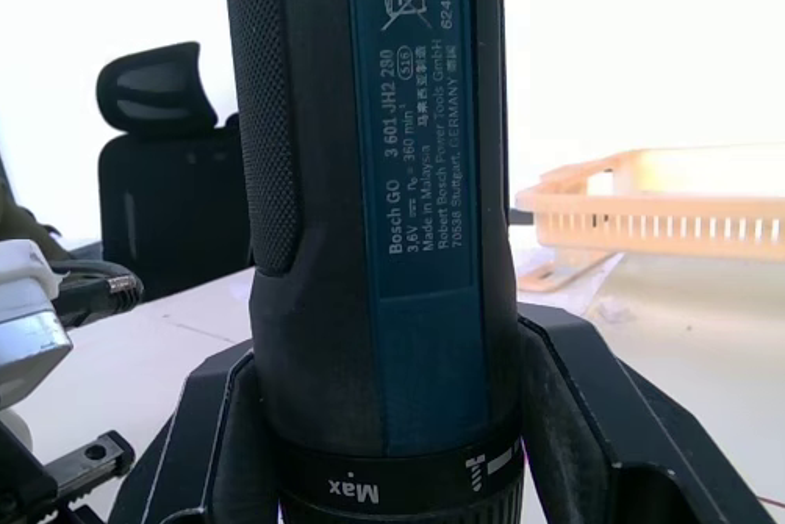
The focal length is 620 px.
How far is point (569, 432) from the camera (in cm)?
6.7
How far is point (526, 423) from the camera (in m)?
0.084
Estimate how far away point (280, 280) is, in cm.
7.4
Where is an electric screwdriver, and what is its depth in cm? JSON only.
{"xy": [369, 39], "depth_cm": 6.3}
